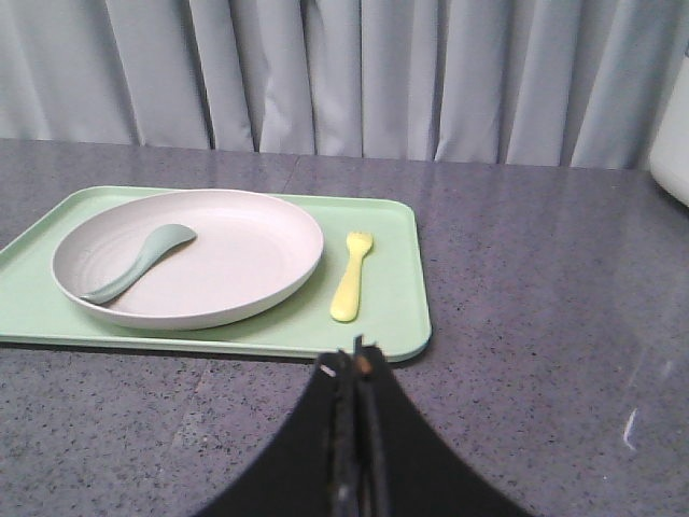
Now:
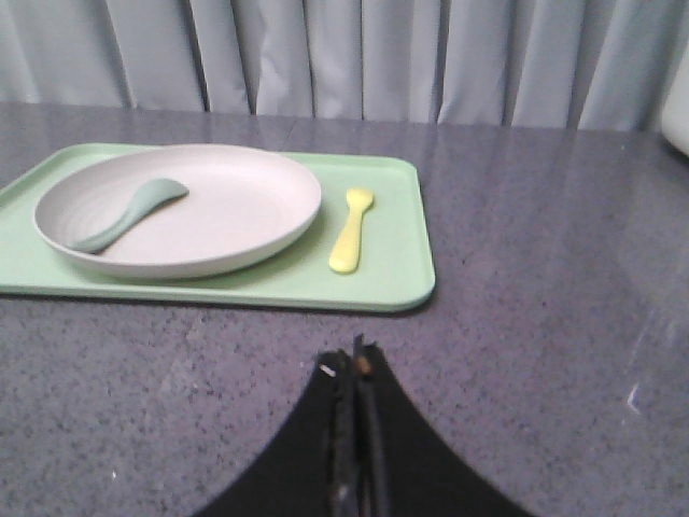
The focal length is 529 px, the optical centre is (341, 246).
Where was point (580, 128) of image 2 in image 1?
[572, 167]
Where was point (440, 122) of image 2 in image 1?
[437, 160]
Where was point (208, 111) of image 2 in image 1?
[214, 149]
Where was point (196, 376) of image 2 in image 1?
[206, 430]
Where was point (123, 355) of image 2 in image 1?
[137, 409]
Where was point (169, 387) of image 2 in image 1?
[181, 441]
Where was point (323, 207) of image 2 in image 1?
[325, 252]
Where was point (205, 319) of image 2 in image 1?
[213, 370]
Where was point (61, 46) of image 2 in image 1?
[73, 86]
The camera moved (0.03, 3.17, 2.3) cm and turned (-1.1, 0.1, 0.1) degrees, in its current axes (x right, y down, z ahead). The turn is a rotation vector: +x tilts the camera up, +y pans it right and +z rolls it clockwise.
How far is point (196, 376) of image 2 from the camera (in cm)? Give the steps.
Match in image 1: (206, 430)
Lens distortion: small
Without the rotation = (206, 430) rotated by (1.1, -0.1, -0.1) degrees = (206, 419)
Shift in y = 419 - 376 = 43 px
Pixels from centre = 419 - 246 = 173 px
Depth = (focal length * move down - pixels from centre * move ahead) / shift = (529 * 3.17 - 173 * 2.3) / 43 = (1676.93 - 397.9) / 43 = 1279.03 / 43 = 29.7 cm
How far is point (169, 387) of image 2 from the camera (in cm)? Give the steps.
Match in image 1: (181, 441)
Lens distortion: small
Without the rotation = (181, 441) rotated by (1.1, -0.1, -0.1) degrees = (181, 430)
Shift in y = 430 - 387 = 43 px
Pixels from centre = 430 - 246 = 184 px
Depth = (focal length * move down - pixels from centre * move ahead) / shift = (529 * 3.17 - 184 * 2.3) / 43 = (1676.93 - 423.2) / 43 = 1253.73 / 43 = 29.2 cm
